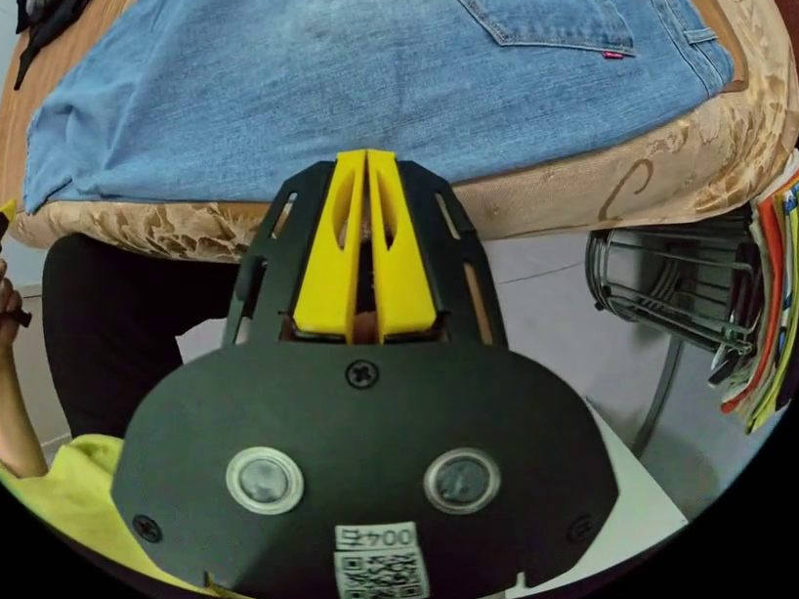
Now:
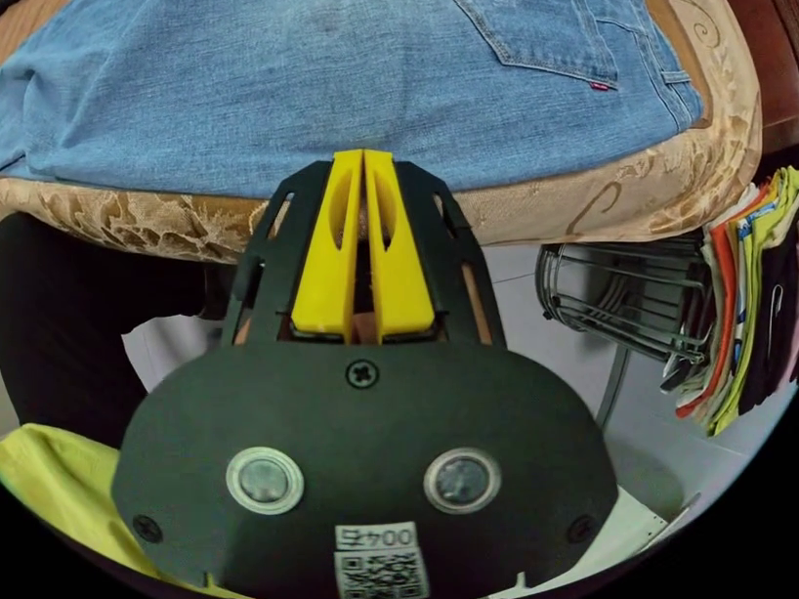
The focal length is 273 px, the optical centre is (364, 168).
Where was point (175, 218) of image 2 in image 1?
[206, 224]
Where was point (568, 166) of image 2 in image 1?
[580, 145]
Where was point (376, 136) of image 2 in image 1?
[375, 133]
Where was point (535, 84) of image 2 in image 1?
[538, 61]
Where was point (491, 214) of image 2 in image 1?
[504, 203]
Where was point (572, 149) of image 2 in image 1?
[584, 126]
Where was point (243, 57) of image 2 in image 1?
[250, 73]
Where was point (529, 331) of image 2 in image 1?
[580, 323]
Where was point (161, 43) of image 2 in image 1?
[179, 70]
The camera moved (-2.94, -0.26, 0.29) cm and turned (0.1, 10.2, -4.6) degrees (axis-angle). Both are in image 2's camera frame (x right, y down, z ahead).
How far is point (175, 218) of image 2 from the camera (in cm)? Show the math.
Match in image 1: (206, 224)
Lens distortion: too large to triangulate
Depth ≈ 17.5 cm
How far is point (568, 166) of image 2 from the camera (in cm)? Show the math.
Match in image 1: (580, 145)
Lens distortion: too large to triangulate
Depth ≈ 14.3 cm
